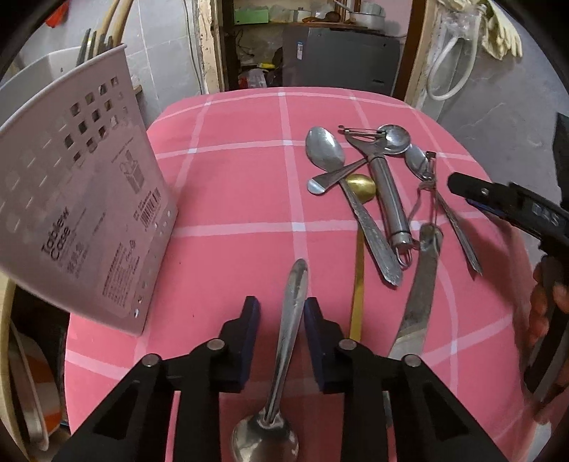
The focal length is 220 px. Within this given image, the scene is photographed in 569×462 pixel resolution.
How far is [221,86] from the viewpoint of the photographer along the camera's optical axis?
53.6 cm

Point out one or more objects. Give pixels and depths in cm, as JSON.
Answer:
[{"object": "pink checked tabletop", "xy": [231, 199], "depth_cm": 17.1}]

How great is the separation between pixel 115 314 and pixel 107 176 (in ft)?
0.235

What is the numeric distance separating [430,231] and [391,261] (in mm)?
55

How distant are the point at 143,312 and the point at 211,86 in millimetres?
678

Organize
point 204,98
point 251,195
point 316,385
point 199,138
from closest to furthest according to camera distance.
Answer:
point 316,385 < point 251,195 < point 199,138 < point 204,98

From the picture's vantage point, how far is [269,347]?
0.368ft

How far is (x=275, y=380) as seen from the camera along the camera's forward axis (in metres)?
0.098

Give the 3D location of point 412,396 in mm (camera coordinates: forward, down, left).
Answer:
(48, 47, -41)

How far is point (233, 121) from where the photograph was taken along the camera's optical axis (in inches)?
8.89

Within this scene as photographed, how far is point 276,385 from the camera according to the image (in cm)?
9.6

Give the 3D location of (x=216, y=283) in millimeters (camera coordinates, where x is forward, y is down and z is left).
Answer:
(133, 22, 41)

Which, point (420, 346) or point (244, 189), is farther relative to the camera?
point (244, 189)

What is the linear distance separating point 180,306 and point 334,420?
112mm

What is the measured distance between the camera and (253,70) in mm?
1163

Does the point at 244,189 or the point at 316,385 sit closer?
the point at 316,385

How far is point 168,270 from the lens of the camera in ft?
0.452

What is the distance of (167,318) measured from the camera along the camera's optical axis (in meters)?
0.119
